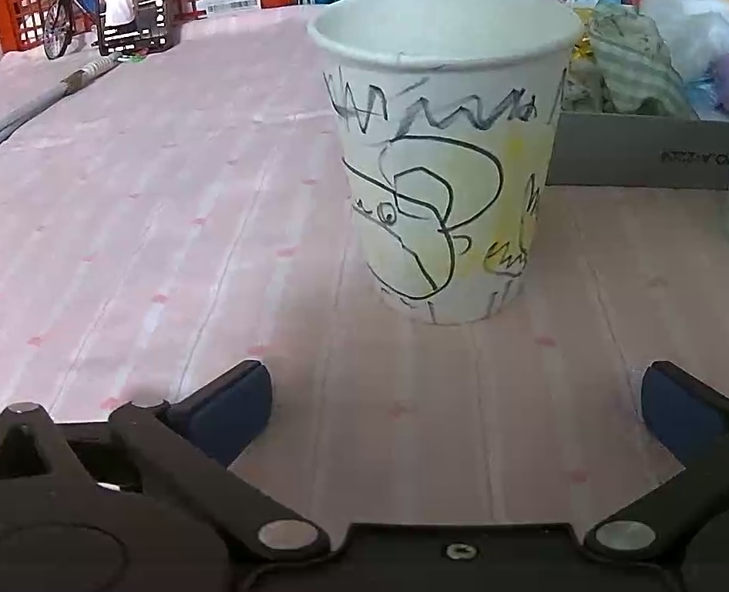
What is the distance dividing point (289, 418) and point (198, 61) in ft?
1.147

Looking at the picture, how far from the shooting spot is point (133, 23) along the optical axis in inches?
17.88

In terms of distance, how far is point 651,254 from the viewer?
19.1cm

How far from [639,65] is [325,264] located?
0.143 meters

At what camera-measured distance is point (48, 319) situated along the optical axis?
0.640 feet

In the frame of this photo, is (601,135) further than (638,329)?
Yes

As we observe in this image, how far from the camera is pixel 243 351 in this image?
0.581ft

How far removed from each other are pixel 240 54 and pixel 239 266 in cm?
26.9

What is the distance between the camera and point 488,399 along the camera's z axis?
154 millimetres

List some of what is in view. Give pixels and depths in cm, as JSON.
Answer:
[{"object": "checked cloth", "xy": [629, 64], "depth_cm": 19.2}, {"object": "grey box", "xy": [641, 148], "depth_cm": 20.8}, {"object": "pink tablecloth", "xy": [117, 222], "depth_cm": 24.1}, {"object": "scribble cup", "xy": [445, 152], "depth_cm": 13.3}]

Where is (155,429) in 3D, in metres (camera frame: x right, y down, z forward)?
(-0.036, 0.023, 0.091)

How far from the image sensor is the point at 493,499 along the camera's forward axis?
0.429ft

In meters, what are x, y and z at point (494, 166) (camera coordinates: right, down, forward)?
(0.032, -0.032, 0.137)

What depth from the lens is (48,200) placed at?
26.4cm

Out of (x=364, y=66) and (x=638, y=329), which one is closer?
(x=364, y=66)

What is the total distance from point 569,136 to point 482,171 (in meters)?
0.095

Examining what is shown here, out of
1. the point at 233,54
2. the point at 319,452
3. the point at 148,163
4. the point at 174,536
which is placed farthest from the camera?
the point at 233,54

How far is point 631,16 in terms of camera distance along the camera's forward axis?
0.696ft
